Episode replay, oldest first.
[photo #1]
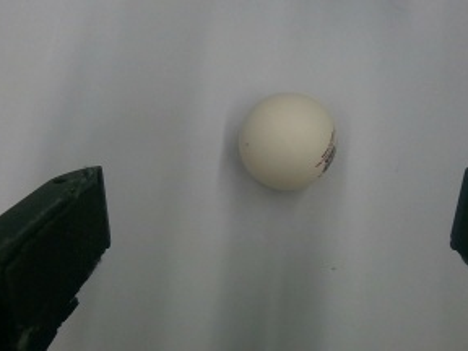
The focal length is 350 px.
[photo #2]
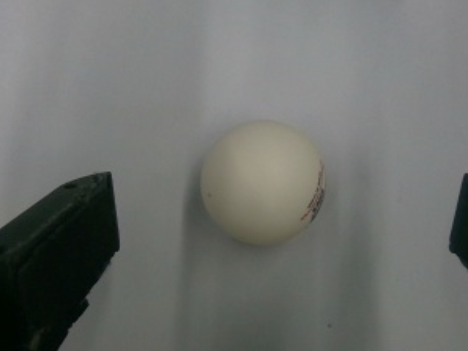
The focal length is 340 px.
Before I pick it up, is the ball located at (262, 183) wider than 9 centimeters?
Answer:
Nope.
